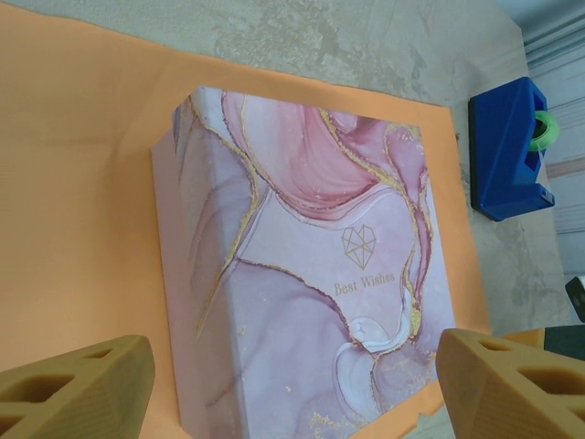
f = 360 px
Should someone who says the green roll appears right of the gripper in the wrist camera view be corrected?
no
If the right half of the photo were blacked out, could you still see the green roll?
no
